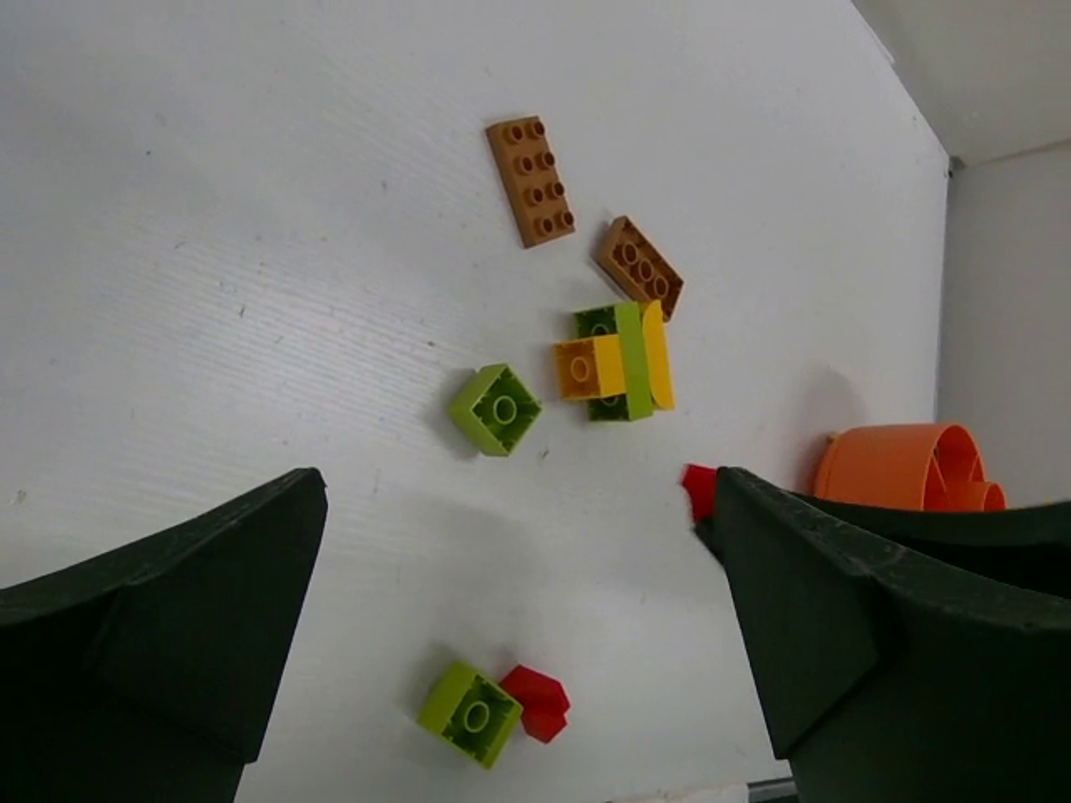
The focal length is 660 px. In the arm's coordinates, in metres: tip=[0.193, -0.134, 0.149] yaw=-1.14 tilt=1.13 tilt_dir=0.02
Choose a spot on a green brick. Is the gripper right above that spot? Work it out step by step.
Green brick: at (471, 711)
Where the gripper would land: (289, 475)
Error right in the picture: about 0.082 m
Error up in the picture: about -0.108 m
Picture right, in the arm's axes = (cos(yaw), sin(yaw)) = (cos(-1.14), sin(-1.14)) = (0.418, -0.909)
Picture up, in the arm's axes = (-sin(yaw), cos(yaw)) = (0.909, 0.418)
Move = error right * picture right + error up * picture up = 0.082 * (0.418, -0.909) + (-0.108) * (0.909, 0.418) = (-0.064, -0.120) m
Target = tip + move = (0.193, -0.134) + (-0.064, -0.120) = (0.129, -0.254) m
Distance to move = sqrt((-0.064)^2 + (-0.120)^2) = 0.136 m
Lined up (within 0.02 m)? 0.136 >= 0.02, so no
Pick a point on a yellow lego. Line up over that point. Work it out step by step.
Yellow lego: at (589, 363)
Where the gripper would land: (289, 475)
Error right in the picture: about 0.145 m
Error up in the picture: about 0.057 m
Picture right, in the arm's axes = (cos(yaw), sin(yaw)) = (cos(-1.14), sin(-1.14)) = (0.418, -0.909)
Picture up, in the arm's axes = (-sin(yaw), cos(yaw)) = (0.909, 0.418)
Move = error right * picture right + error up * picture up = 0.145 * (0.418, -0.909) + 0.057 * (0.909, 0.418) = (0.112, -0.108) m
Target = tip + move = (0.193, -0.134) + (0.112, -0.108) = (0.305, -0.242) m
Distance to move = sqrt(0.112^2 + (-0.108)^2) = 0.156 m
Lined up before moving (within 0.02 m)? 0.156 >= 0.02, so no
